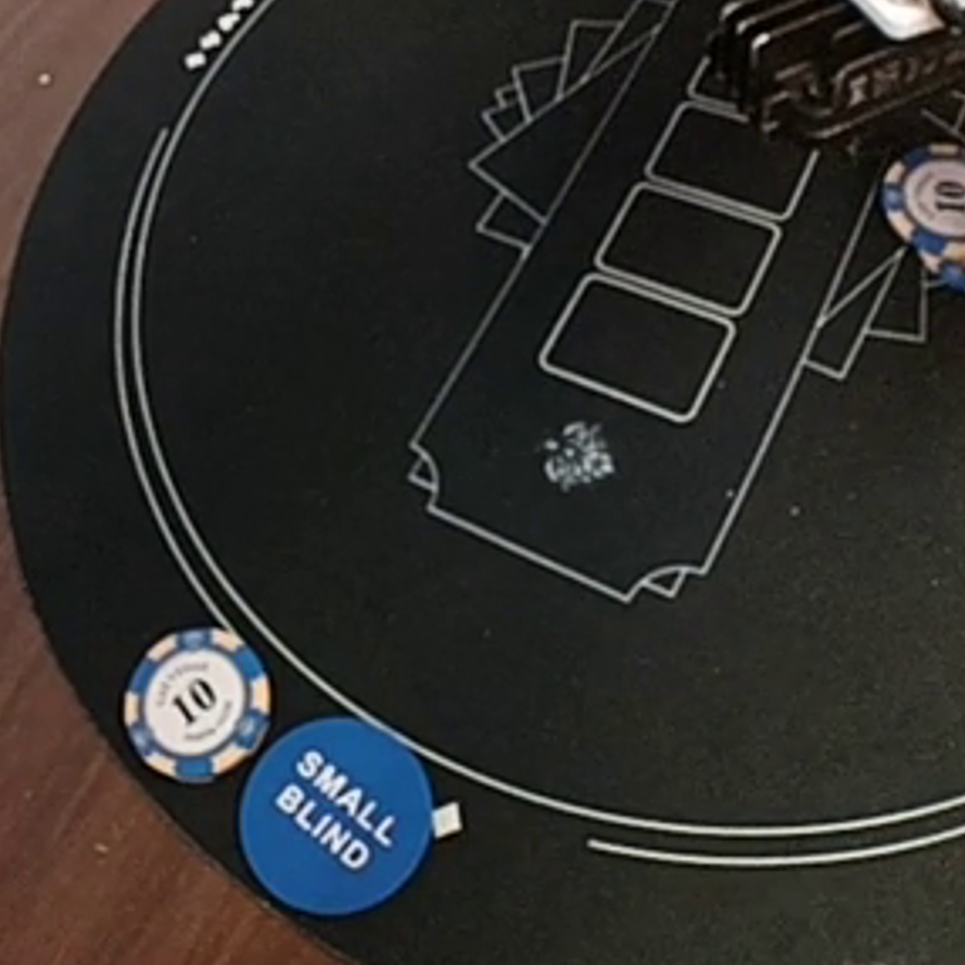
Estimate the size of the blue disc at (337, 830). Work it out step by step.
Physical span: about 4.8 cm
Endpoints: (337, 720), (337, 916)
Span in the image = 916 - 720 = 196 px
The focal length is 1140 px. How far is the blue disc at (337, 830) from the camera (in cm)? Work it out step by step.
Distance from the camera = focal length * physical span / span in the image = 1140 * 4.8 / 196 = 27.9 cm
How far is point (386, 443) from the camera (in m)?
0.31
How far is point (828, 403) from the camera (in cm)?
27.4
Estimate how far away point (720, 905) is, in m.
0.23
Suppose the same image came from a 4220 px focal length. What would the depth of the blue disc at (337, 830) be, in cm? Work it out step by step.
Distance from the camera = focal length * physical span / span in the image = 4220 * 4.8 / 196 = 103.3 cm
